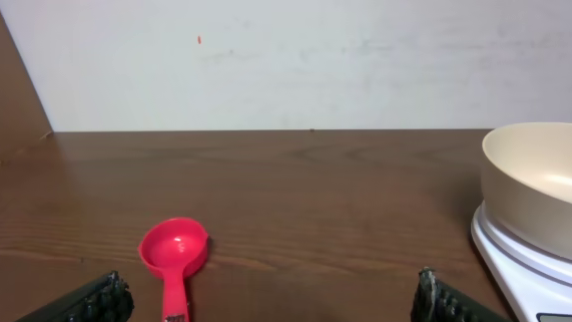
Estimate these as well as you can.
Question: gripper has to go left to reach the scoop at (172,249)?
Answer: Yep.

Question: The scoop at (172,249) — how far ahead of the fingertips along the approach axis? [millimeters] Number only.
Answer: 204

Question: Align with the scale at (544,281): left or right?
Answer: right

